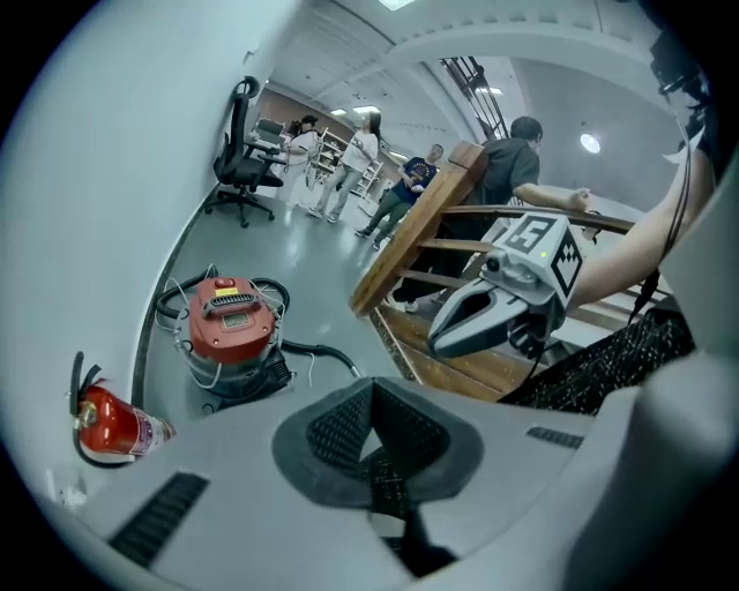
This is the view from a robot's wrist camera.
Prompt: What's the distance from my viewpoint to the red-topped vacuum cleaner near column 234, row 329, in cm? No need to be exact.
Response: Roughly 34 cm.

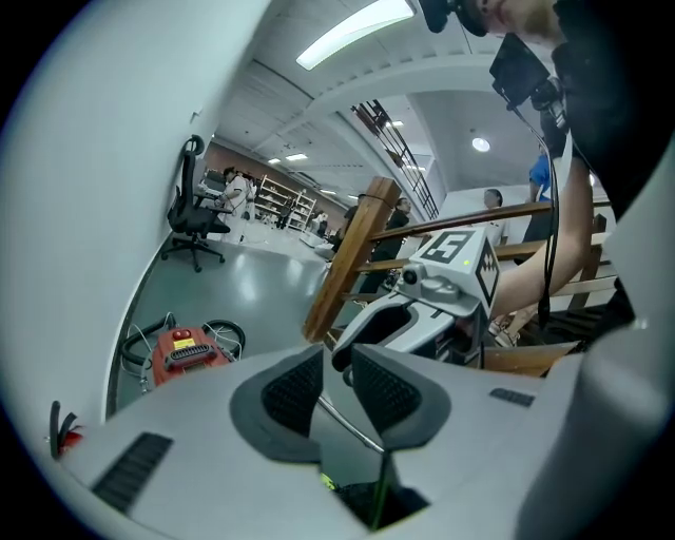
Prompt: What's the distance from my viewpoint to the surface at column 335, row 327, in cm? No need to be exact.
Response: Roughly 123 cm.

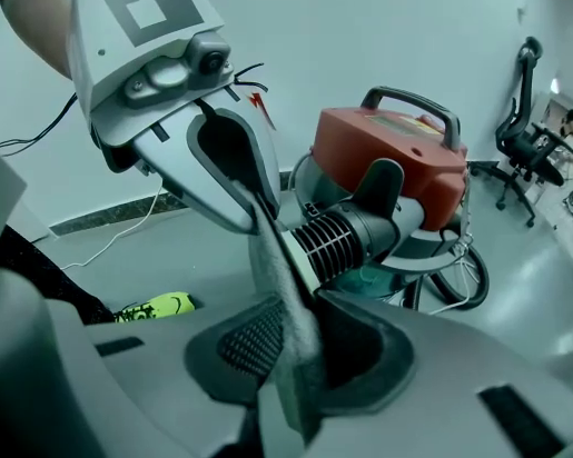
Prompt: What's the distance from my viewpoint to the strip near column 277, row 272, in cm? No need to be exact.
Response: Roughly 12 cm.

